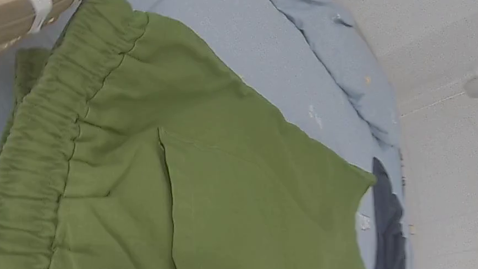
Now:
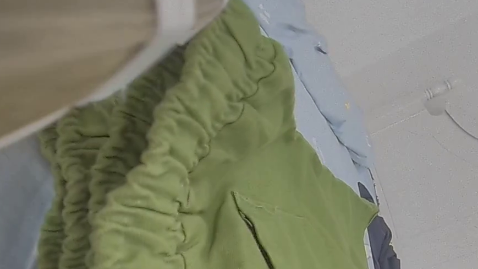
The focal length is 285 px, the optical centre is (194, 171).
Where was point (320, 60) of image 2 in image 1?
[340, 33]
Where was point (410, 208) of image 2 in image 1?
[437, 192]
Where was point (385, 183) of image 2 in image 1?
[417, 164]
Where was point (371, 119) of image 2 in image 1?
[408, 98]
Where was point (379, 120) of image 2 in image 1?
[416, 100]
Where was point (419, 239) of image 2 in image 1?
[443, 225]
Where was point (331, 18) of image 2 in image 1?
out of view
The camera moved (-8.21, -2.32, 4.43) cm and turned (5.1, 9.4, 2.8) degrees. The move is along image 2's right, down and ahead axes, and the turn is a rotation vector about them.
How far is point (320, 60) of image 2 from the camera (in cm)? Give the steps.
Same point in image 1: (340, 33)
Lens distortion: too large to triangulate
Estimated depth: about 63.8 cm
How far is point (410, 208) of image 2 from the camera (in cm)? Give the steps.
Same point in image 1: (437, 192)
Lens distortion: too large to triangulate
Estimated depth: about 94.6 cm
